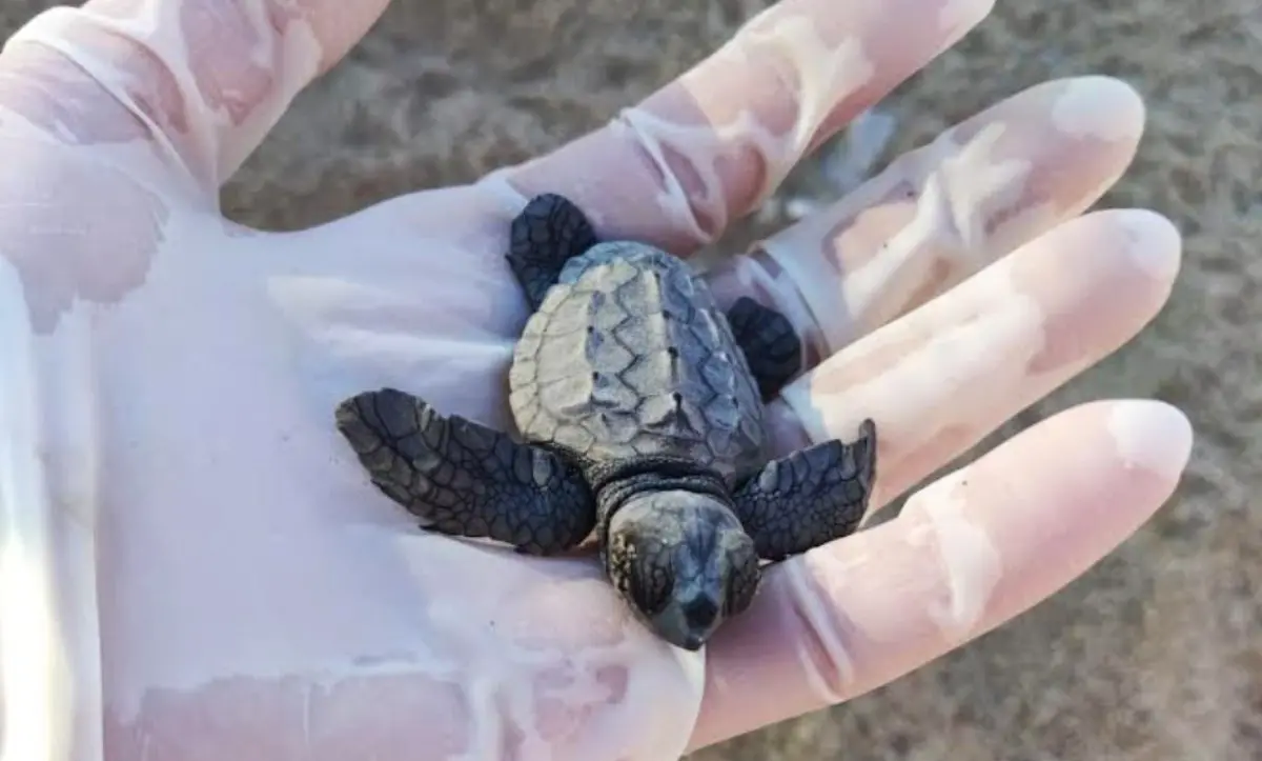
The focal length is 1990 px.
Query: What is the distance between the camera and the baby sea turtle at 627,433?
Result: 0.232 m, roughly.
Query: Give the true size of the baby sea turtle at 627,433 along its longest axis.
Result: It's about 0.062 m long.
